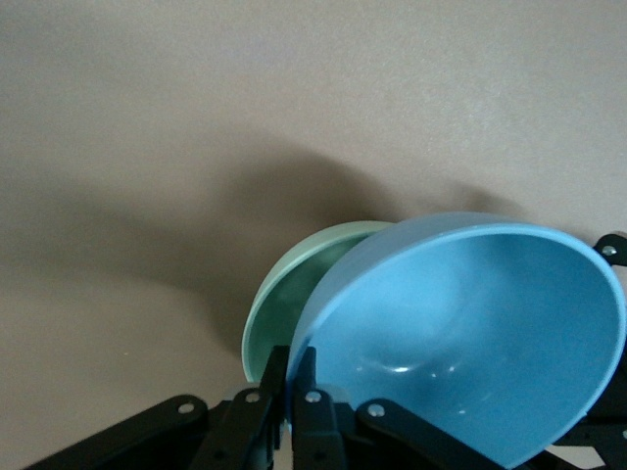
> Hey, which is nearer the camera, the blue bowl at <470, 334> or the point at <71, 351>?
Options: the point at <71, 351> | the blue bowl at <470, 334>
the blue bowl at <470, 334>
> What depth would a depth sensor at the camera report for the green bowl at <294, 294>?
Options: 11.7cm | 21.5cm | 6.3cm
21.5cm
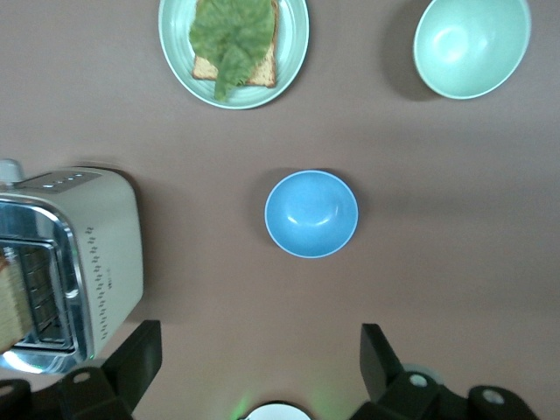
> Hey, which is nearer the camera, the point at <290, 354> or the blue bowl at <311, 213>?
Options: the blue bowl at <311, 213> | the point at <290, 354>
the blue bowl at <311, 213>
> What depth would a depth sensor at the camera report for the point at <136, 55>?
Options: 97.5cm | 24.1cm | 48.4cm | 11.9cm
48.4cm
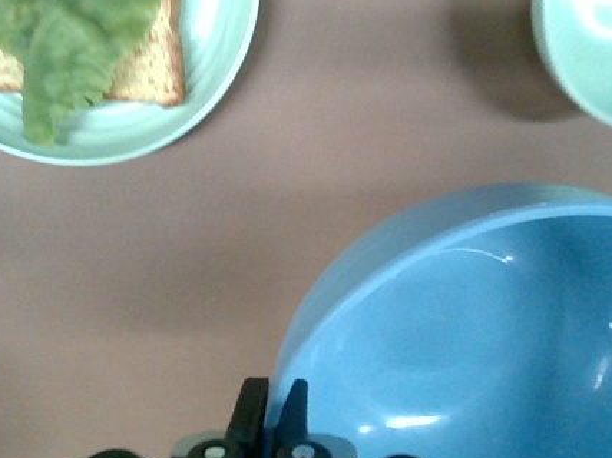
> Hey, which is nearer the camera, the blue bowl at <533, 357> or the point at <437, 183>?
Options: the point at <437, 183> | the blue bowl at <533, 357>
the blue bowl at <533, 357>
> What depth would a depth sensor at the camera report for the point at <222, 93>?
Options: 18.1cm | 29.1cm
29.1cm
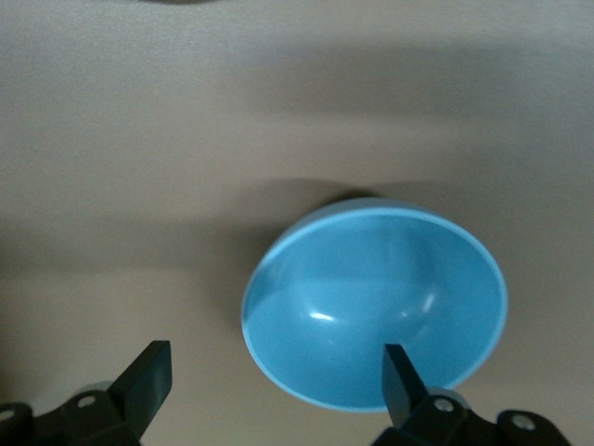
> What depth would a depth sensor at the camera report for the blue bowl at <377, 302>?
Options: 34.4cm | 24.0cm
24.0cm
